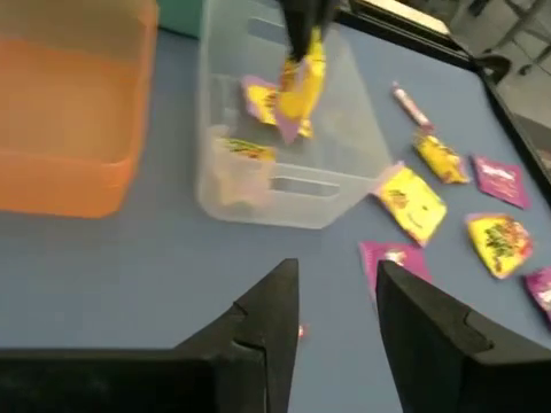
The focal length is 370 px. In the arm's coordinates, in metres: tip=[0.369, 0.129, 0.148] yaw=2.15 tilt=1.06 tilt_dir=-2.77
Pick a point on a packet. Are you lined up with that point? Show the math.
Packet: pixel (304, 80)
Spot straight below the gripper: (232, 389)
Error right in the image ≈ 0.009 m
Error up in the image ≈ 0.184 m
Image right, in the arm's axes = (cos(yaw), sin(yaw)) = (cos(2.15), sin(2.15)) = (-0.547, 0.837)
Image up, in the arm's axes = (-sin(yaw), cos(yaw)) = (-0.837, -0.547)
Move = error right × image right + error up × image up = 0.009 × (-0.547, 0.837) + 0.184 × (-0.837, -0.547) = (-0.159, -0.093) m
Goal = tip + move = (0.369, 0.129) + (-0.159, -0.093) = (0.210, 0.036) m
Distance to move = √((-0.159)² + (-0.093)²) = 0.184 m
Lined up (within 0.02 m)? 0.184 ≥ 0.02, so no
